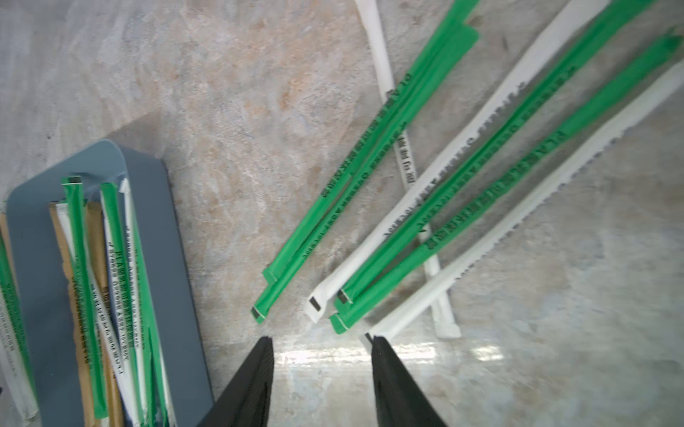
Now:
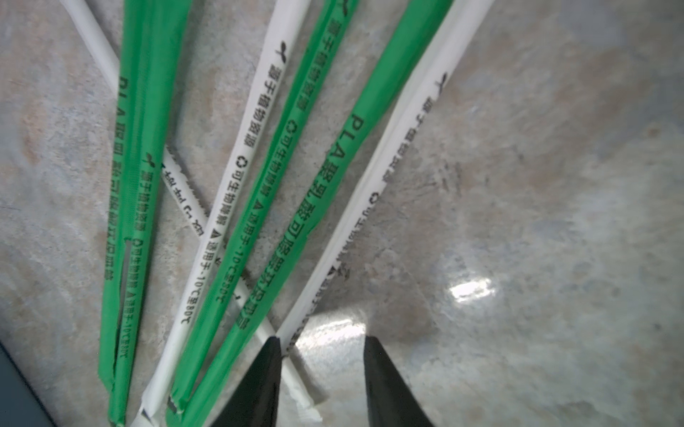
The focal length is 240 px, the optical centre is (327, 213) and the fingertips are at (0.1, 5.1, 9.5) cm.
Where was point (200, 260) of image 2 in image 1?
[415, 196]
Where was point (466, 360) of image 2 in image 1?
[587, 313]
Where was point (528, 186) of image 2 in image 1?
[661, 202]
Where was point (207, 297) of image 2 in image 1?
[405, 223]
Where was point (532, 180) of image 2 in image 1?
[665, 198]
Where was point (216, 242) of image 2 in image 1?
[431, 187]
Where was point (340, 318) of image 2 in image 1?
[494, 264]
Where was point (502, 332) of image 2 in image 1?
[620, 298]
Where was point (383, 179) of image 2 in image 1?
[571, 177]
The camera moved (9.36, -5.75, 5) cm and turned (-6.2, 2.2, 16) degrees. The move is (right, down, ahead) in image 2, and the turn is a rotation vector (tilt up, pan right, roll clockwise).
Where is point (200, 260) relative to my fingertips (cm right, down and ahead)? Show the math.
In image 1: (415, 196)
Lens distortion: small
Corrected for the turn = (415, 196) rotated by (6.2, -2.2, -16) degrees = (395, 148)
Disparity in x = 395 - 200 = 195 px
Pixels from centre = 395 - 327 = 68 px
Depth = (focal length × move right - pixels from centre × move ahead) / disparity = (240 × 9.36 - 68 × 5) / 195 = (2246.4 - 340) / 195 = 1906.4 / 195 = 9.8 cm
Right of the camera = (x - centre x) × depth / focal length = (200 - 327) × 9.8 / 240 = -5.2 cm
Down from the camera = (y - centre y) × depth / focal length = (260 - 213) × 9.8 / 240 = 1.9 cm
From the fingertips = (right, down, depth) - fingertips = (-5.2, 1.9, 9.8) - (0.1, 5.1, 9.5) = (-5.3, -3.2, 0.3) cm
Between the fingers? no
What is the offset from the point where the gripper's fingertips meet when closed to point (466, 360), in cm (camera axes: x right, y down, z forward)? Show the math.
In image 1: (587, 313)
Lens distortion: small
Corrected for the turn = (587, 313) rotated by (6.2, -2.2, -16) degrees = (575, 212)
Disparity in y = 212 - 360 = -148 px
Pixels from centre = 212 - 213 = -1 px
Depth = (focal length × move down - pixels from centre × move ahead) / disparity = (240 × (-5.75) - (-1) × 5) / (-148) = (-1380 - (-5)) / (-148) = -1375 / (-148) = 9.3 cm
Right of the camera ≈ 5.5 cm
Down from the camera ≈ 5.3 cm
From the fingertips = (right, down, depth) - fingertips = (5.5, 5.3, 9.3) - (0.1, 5.1, 9.5) = (5.4, 0.2, -0.2) cm
Between the fingers? no
